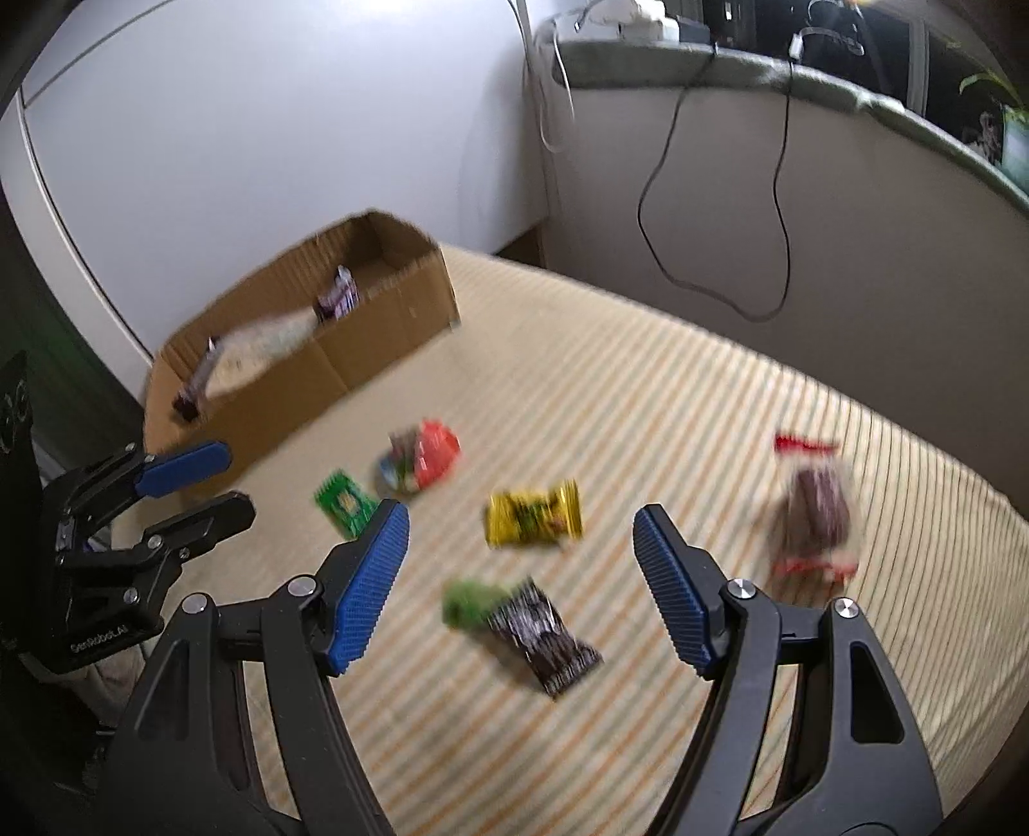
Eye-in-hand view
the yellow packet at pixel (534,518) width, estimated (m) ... 0.027
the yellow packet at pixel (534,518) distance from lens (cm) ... 18.2
